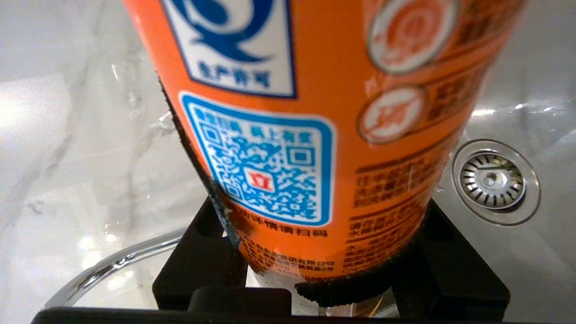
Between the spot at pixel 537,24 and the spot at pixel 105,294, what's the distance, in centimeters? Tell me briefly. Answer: distance from the spot at pixel 537,24 to the spot at pixel 105,294 is roughly 56.0 cm
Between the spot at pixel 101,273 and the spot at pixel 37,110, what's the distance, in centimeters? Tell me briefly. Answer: distance from the spot at pixel 101,273 to the spot at pixel 37,110 is roughly 19.2 cm
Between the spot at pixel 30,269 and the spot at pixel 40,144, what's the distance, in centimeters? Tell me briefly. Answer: distance from the spot at pixel 30,269 to the spot at pixel 40,144 is roughly 13.2 cm
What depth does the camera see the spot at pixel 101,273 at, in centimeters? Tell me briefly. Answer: From the viewpoint of this photo, the spot at pixel 101,273 is 33.8 cm away.
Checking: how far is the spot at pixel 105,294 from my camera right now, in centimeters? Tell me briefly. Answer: The spot at pixel 105,294 is at a depth of 34.0 cm.
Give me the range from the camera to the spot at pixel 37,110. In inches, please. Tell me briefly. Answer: Along the camera's viewing axis, the spot at pixel 37,110 is 11.7 in out.
